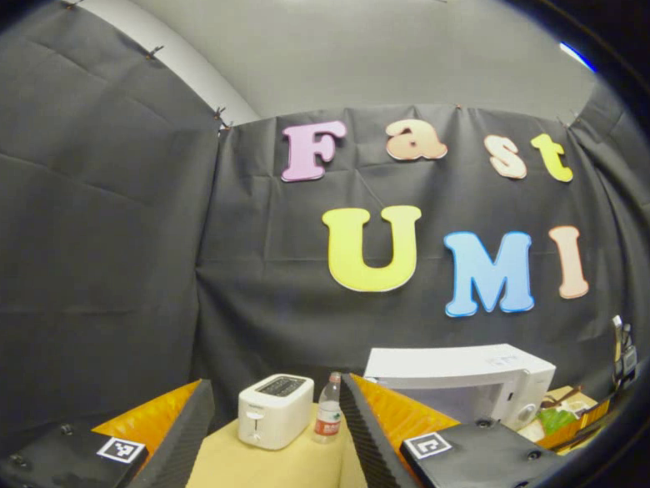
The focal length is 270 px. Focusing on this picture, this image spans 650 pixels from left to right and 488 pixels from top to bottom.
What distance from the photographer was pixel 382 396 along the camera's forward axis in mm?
113

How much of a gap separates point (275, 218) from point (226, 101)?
1889 millimetres

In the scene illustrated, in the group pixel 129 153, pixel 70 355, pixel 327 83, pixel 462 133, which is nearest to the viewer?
pixel 70 355

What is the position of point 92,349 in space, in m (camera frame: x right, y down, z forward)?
(-0.608, 0.316, 0.452)

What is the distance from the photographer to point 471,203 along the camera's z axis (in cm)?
89.5

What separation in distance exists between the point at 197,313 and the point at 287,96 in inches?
101.30

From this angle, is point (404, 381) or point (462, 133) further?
point (462, 133)

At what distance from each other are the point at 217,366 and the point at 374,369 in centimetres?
65.6

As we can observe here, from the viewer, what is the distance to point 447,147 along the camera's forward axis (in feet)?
3.255

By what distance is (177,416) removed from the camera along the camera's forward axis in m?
0.080

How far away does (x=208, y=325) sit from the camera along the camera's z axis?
35.43 inches

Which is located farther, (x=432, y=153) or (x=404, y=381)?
(x=432, y=153)

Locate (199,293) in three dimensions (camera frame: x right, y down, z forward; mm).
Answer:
(-485, 216, 937)

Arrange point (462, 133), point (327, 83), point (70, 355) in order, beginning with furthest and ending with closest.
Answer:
point (327, 83), point (462, 133), point (70, 355)

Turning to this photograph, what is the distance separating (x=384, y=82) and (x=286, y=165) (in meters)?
1.909

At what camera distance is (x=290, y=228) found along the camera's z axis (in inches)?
39.51

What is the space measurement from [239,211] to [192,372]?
2.562 feet

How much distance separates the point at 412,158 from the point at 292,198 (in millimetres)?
534

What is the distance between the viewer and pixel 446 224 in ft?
2.935

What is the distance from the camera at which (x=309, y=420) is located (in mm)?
604

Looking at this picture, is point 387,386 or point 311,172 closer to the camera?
point 387,386

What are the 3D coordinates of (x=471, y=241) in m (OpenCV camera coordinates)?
(0.528, -0.019, 0.854)

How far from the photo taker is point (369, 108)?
1.162 m
